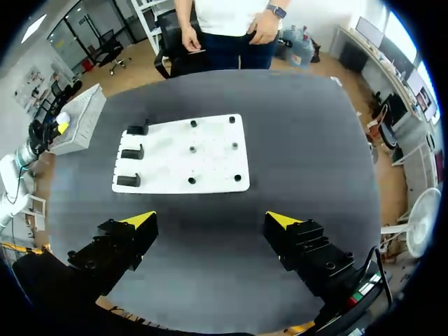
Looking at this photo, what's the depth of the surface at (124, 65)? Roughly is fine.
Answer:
I'd say 189 cm.
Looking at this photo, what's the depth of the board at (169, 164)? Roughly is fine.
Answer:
I'd say 28 cm.
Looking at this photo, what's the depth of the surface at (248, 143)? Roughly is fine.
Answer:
I'd say 28 cm.
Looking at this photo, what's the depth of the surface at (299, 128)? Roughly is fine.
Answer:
I'd say 28 cm.
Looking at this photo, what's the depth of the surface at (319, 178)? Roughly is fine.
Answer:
I'd say 24 cm.
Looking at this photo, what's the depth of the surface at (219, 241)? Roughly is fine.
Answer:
I'd say 23 cm.
